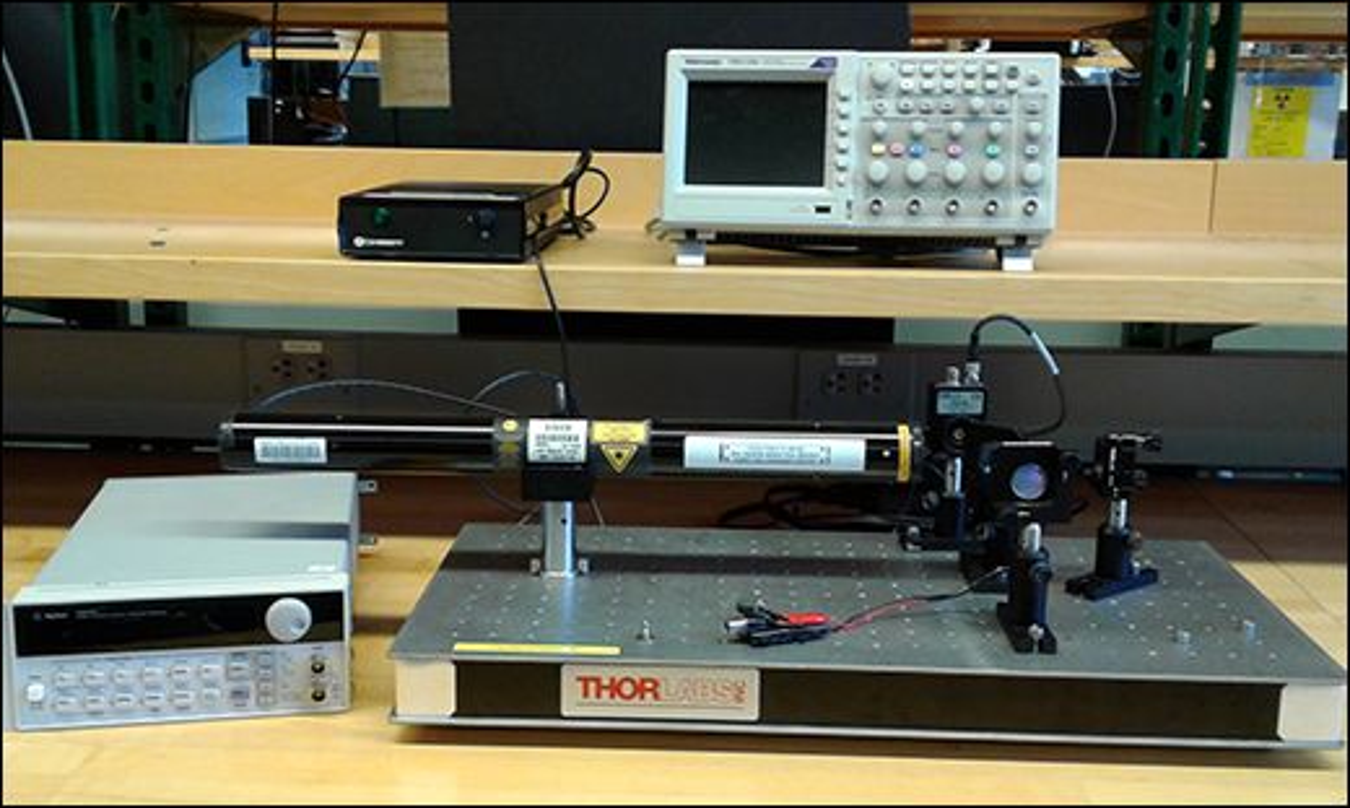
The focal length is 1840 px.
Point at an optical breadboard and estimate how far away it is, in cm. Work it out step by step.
Pixel: (860, 674)
Edges: (408, 627), (1343, 674)
Size in the image = √((1343 − 408)² + (674 − 627)²) = 936 px
Physical size ≈ 66.4 cm
Depth = focal length × physical size / size in the image = 1840 × 66.4 / 936 = 130.5 cm
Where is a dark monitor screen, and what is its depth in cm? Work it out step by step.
Pixel: (756, 133)
Edges: (686, 133), (824, 133)
Size in the image = 824 − 686 = 138 px
Physical size ≈ 10.9 cm
Depth = focal length × physical size / size in the image = 1840 × 10.9 / 138 = 145.3 cm
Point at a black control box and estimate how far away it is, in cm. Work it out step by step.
Pixel: (450, 222)
Edges: (338, 224), (562, 216)
Size in the image = √((562 − 338)² + (224 − 216)²) = 224 px
Physical size ≈ 17.6 cm
Depth = focal length × physical size / size in the image = 1840 × 17.6 / 224 = 144.6 cm
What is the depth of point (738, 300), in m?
1.413
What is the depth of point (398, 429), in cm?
144.0
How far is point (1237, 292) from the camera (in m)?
1.386
